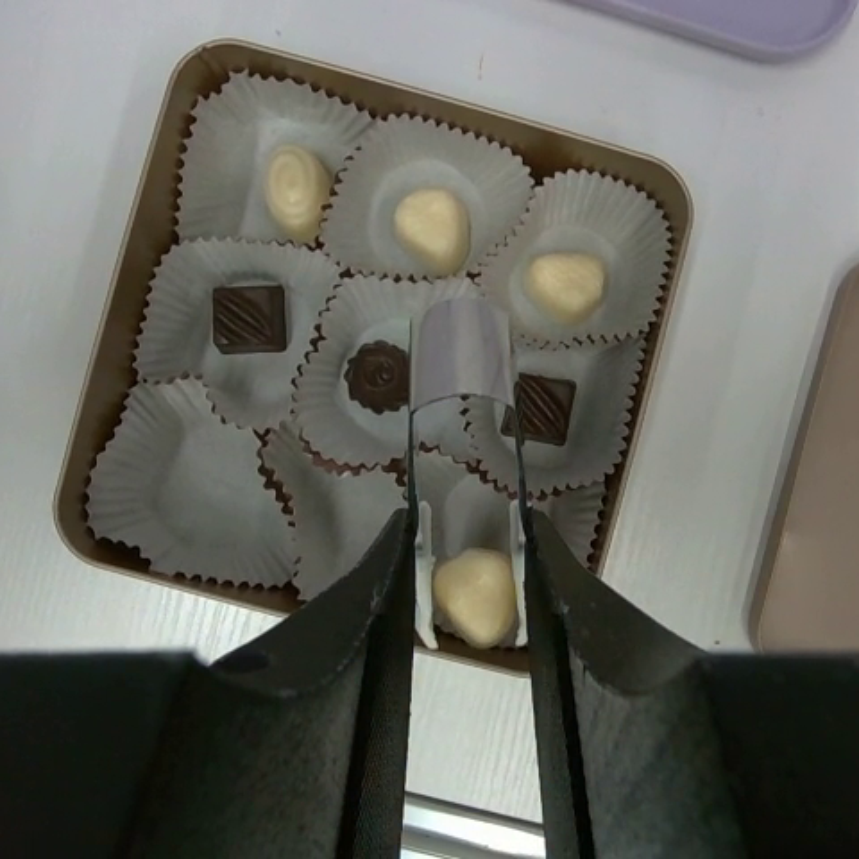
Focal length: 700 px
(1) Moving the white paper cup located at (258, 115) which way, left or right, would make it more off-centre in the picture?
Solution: left
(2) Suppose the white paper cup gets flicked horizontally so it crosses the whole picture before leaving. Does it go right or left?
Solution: right
